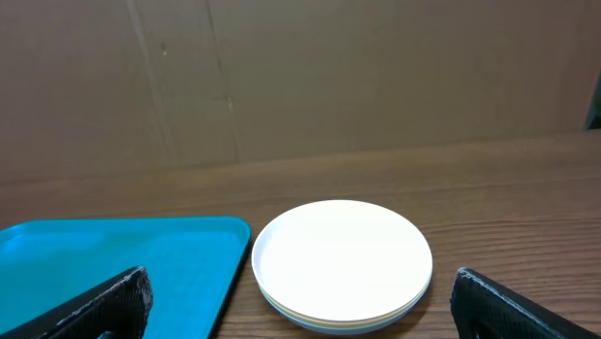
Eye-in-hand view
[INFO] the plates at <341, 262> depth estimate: 340 mm.
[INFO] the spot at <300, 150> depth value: 646 mm.
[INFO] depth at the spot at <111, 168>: 693 mm.
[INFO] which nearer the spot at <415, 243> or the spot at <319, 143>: The spot at <415, 243>.
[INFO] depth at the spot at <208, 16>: 552 mm.
